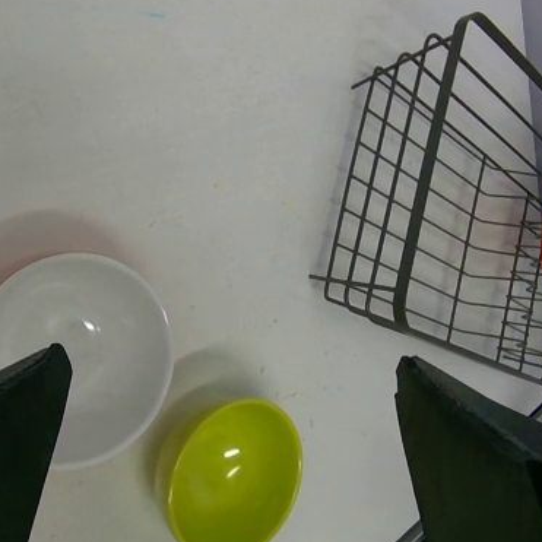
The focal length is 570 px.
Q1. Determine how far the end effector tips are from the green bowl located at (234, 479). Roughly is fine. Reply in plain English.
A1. Close to 12 inches.

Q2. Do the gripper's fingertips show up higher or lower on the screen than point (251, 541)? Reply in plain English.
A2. In the image, the gripper's fingertips appear higher than point (251, 541).

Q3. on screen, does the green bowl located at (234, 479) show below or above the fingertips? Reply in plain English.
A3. The green bowl located at (234, 479) appears below the fingertips in the photo.

